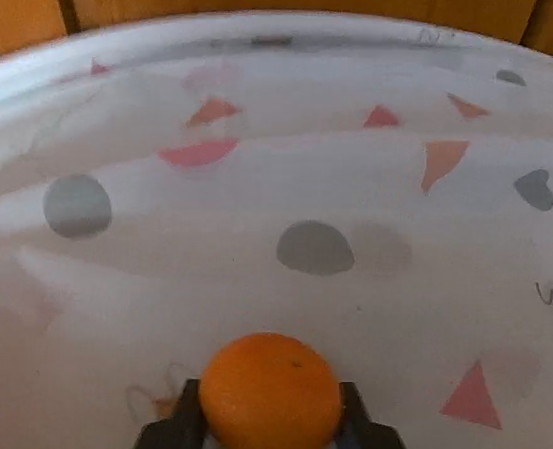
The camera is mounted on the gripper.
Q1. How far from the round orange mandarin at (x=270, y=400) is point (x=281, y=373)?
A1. 0.3 inches

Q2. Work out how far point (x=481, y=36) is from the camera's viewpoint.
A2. 10.7 inches

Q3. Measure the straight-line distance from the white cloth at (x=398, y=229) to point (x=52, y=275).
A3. 5.6 inches

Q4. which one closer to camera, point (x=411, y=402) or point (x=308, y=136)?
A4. point (x=411, y=402)

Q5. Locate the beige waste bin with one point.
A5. not in view

